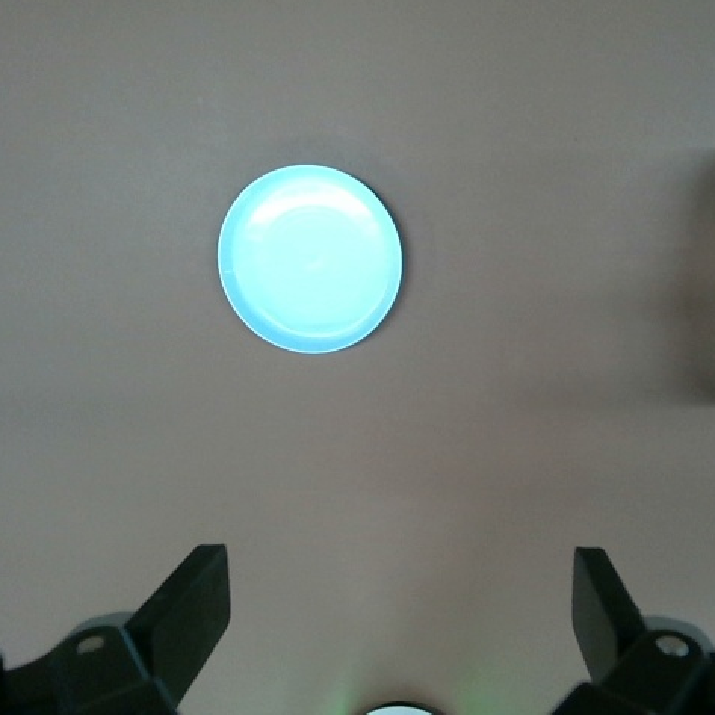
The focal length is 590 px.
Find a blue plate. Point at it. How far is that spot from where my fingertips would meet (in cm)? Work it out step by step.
Where the fingertips would meet: pixel (400, 580), depth ≈ 16.4 cm
Blue plate: pixel (309, 250), depth ≈ 59.1 cm
Forward = object depth − fingertip depth = 59.1 − 16.4 = 42.7 cm
Right of the fingertips ≈ -11.9 cm
Down from the fingertips ≈ -17.2 cm
Distance = √(forward² + right² + down²) = √(42.7² + (-11.9)² + (-17.2)²) = 47.5 cm
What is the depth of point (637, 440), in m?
0.623
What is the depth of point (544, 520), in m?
0.648
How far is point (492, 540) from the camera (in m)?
0.656
